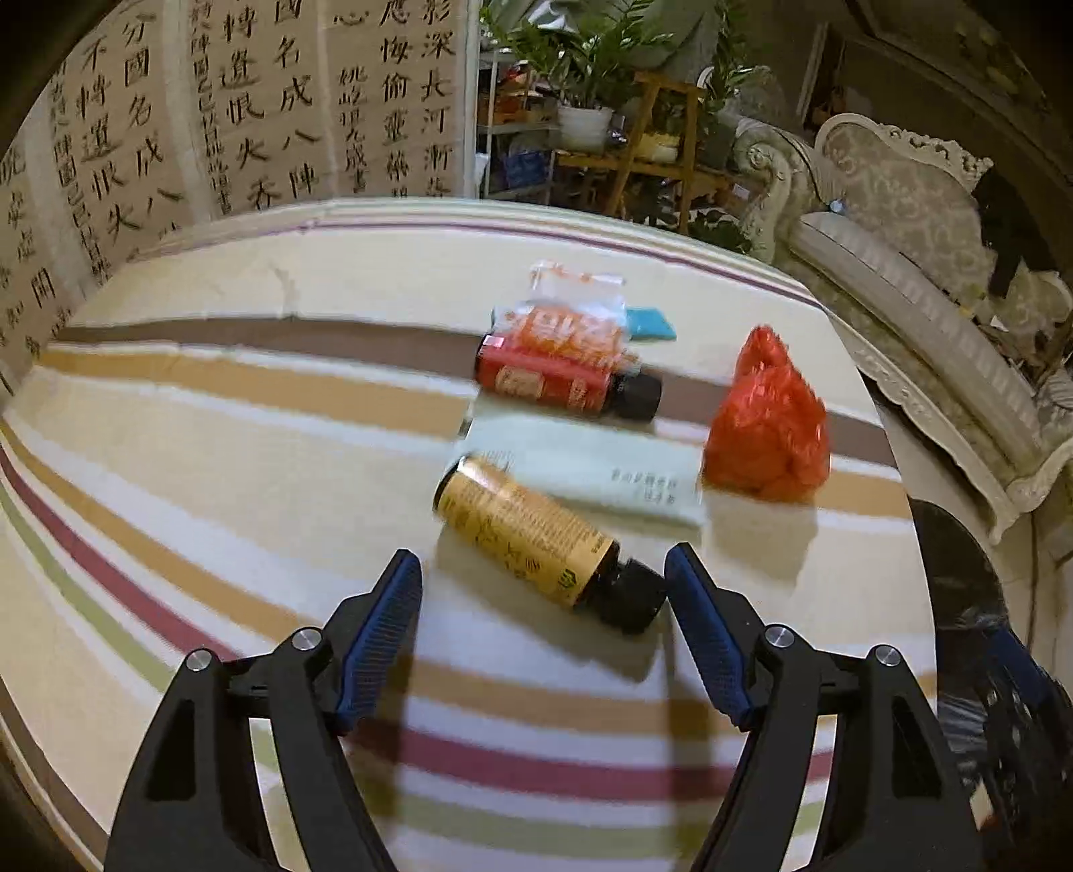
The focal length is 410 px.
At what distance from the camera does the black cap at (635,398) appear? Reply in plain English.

It's roughly 14.9cm from the lens.

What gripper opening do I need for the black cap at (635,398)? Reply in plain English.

Approximately 1.8cm.

